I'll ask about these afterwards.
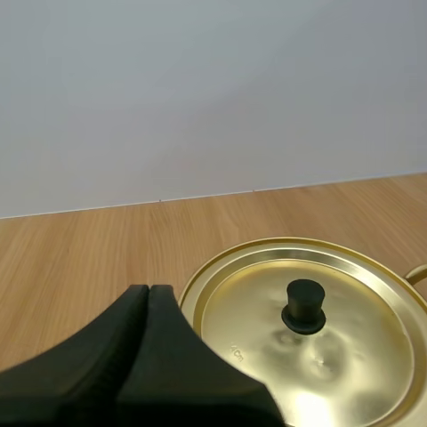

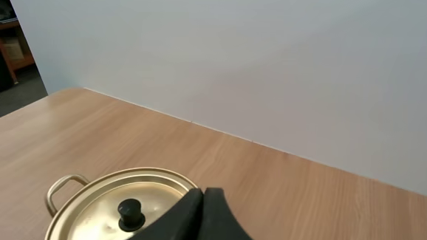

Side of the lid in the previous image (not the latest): right.
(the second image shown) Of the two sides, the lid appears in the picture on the left.
